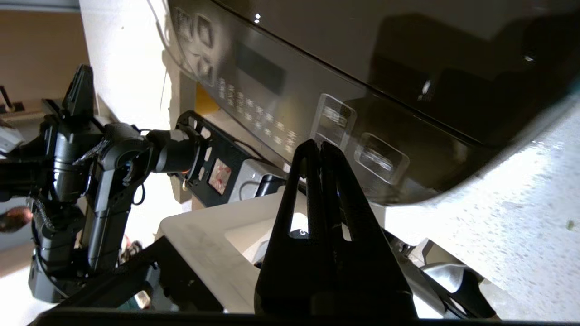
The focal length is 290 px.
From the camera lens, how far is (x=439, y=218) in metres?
0.326

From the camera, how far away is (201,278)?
0.240 m

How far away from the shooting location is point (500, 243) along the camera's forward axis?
0.293 meters

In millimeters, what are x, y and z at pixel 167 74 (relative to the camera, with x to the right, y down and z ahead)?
(-282, -210, 673)

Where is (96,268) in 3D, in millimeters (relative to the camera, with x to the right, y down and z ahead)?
(-365, 194, 548)

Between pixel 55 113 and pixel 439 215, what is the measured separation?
52.1cm

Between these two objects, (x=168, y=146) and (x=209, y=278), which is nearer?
(x=209, y=278)

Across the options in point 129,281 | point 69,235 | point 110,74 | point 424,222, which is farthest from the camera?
point 110,74

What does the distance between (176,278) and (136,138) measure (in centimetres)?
31.6

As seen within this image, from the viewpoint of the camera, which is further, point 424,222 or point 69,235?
point 69,235

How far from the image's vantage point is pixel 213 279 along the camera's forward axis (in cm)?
24.4

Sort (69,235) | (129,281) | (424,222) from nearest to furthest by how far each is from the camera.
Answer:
(129,281), (424,222), (69,235)

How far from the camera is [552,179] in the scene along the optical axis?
25.1 centimetres

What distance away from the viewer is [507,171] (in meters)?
0.270

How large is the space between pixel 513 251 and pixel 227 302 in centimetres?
27.8

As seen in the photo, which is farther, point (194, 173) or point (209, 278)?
point (194, 173)

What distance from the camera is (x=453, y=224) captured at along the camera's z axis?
0.319m

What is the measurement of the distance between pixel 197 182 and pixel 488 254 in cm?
51.6

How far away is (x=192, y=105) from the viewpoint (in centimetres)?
70.2

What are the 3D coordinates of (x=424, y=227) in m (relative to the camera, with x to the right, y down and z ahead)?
(0.157, 0.073, 0.342)

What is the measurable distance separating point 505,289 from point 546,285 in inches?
1.39

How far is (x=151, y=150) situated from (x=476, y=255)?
1.651 ft

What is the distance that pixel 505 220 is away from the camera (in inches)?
11.20
